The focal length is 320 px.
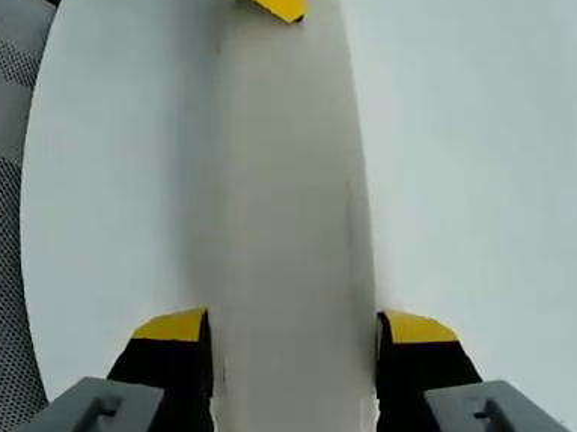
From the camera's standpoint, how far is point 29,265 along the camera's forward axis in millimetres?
145

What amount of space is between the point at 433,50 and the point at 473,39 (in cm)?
3.3

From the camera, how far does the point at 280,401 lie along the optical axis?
9.5cm

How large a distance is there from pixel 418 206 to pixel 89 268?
0.164 meters

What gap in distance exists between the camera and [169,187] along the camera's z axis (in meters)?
0.144

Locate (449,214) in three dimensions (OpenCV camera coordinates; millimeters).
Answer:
(74, 1, 134)

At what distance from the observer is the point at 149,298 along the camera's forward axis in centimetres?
13.7

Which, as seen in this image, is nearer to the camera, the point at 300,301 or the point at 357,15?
the point at 300,301

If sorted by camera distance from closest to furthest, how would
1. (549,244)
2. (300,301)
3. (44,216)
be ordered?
1. (300,301)
2. (549,244)
3. (44,216)

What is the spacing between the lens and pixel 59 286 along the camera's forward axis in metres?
0.142

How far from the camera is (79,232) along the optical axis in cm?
14.5

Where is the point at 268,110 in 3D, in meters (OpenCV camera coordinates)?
(-0.007, -0.039, 0.115)

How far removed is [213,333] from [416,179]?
0.351 ft

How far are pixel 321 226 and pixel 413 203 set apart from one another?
53 mm

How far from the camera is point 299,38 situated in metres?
0.121

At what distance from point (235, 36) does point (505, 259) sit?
164 millimetres

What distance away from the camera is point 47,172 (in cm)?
15.3

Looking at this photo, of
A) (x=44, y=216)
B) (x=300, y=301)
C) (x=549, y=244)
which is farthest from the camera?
(x=44, y=216)

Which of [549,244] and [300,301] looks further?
[549,244]

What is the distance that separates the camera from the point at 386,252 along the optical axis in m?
0.134

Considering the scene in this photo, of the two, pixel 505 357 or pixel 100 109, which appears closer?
pixel 505 357

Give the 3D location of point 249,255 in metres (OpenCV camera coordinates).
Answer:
(-0.013, 0.013, 0.105)

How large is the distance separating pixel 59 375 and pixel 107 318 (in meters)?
0.062
